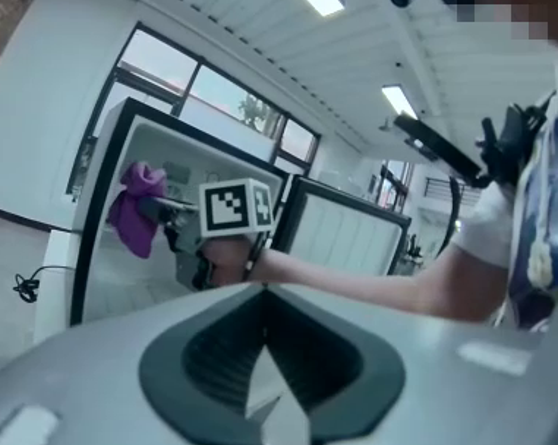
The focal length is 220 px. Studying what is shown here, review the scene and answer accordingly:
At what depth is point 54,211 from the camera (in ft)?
5.417

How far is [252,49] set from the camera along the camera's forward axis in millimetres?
2151

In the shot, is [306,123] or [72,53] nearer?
[72,53]

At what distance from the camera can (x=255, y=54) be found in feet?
7.267

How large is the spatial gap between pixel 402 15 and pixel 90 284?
2074 millimetres

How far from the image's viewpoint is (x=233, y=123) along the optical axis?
2.739 meters

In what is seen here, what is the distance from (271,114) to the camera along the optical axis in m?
3.069

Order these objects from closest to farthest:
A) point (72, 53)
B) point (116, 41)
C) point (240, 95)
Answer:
point (72, 53) → point (116, 41) → point (240, 95)

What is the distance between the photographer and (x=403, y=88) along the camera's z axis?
1667mm

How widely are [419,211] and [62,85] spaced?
5575 millimetres

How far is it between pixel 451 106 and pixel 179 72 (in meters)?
3.249

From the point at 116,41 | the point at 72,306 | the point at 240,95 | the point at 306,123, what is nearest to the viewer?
the point at 72,306

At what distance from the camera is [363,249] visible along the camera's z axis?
58.5 centimetres

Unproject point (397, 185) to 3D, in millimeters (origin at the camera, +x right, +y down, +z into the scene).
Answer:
(2356, -667, 4103)

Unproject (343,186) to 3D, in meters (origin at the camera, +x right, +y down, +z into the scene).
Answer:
(1.077, -0.573, 3.591)

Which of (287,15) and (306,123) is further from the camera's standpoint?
(306,123)

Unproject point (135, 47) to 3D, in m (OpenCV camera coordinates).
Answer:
(-1.555, -1.847, 1.619)

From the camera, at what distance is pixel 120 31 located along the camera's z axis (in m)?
1.359

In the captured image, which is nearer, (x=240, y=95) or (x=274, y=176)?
(x=274, y=176)

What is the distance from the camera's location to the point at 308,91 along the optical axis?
289.3 centimetres

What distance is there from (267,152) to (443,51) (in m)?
2.565

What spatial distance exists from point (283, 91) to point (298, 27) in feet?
3.662

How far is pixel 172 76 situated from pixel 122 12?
91.5cm
